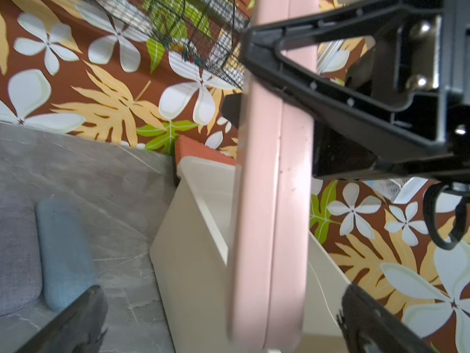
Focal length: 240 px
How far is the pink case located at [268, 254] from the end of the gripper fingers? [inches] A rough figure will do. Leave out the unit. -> 1
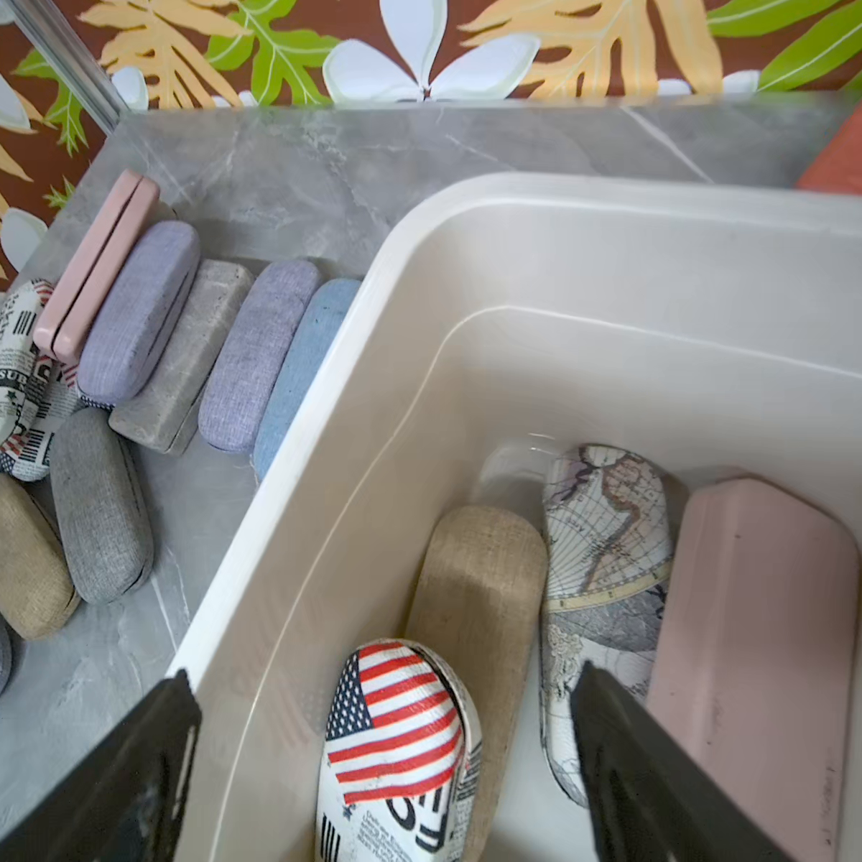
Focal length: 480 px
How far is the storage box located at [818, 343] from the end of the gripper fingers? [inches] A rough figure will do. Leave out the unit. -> 7
